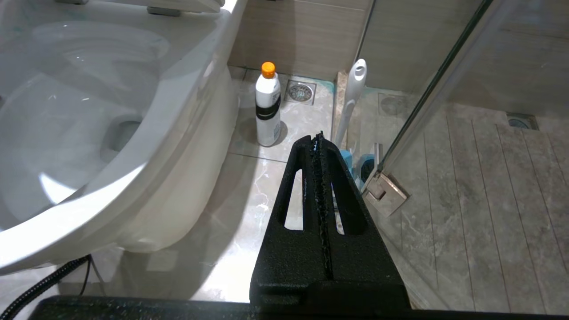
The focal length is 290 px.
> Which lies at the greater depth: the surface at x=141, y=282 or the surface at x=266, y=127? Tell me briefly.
The surface at x=266, y=127.
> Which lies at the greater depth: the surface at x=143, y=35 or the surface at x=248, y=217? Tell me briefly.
The surface at x=248, y=217.
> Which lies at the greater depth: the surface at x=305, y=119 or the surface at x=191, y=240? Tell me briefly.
The surface at x=305, y=119.
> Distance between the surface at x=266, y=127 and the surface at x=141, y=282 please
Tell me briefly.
They're about 18.7 inches apart.
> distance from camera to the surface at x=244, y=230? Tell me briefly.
Somewhere near 28.1 inches.
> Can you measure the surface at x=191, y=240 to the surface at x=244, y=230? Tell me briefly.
Straight line: 5.1 inches.
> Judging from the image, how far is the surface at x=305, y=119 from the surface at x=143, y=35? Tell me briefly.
It's about 20.8 inches.
